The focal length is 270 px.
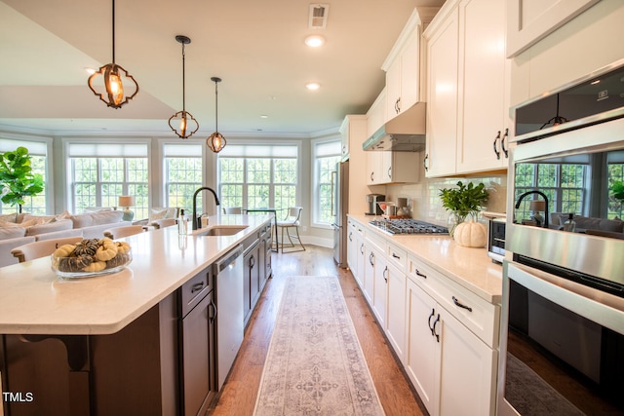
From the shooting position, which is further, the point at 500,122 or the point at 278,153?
the point at 278,153

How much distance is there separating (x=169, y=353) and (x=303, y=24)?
99.2 inches

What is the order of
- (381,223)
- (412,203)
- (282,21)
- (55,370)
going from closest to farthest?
1. (55,370)
2. (282,21)
3. (381,223)
4. (412,203)

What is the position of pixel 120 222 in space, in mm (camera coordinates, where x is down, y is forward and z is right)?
(234, 4398, -3068)

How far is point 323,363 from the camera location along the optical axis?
2002 mm

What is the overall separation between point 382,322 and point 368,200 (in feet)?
7.42

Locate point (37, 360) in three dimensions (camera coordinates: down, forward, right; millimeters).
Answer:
(588, 1056, -1055)

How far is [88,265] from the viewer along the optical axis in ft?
3.70

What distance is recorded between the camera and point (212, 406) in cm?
159

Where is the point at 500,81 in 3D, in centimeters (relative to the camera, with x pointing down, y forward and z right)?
(-61, 133, 91)

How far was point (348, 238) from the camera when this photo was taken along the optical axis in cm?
432

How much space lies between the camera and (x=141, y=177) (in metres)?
6.64

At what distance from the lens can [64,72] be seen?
12.5ft

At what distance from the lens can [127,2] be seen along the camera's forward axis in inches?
81.2

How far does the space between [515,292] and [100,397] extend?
1511mm

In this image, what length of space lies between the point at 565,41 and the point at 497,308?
2.61 ft

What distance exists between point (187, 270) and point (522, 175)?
1.33m

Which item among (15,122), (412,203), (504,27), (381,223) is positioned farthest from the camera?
(15,122)

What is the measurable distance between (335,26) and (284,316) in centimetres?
272

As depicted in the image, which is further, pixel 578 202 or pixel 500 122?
pixel 500 122

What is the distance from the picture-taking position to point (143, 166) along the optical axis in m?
6.63

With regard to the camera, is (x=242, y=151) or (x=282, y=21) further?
(x=242, y=151)

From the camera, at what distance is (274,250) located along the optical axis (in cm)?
598
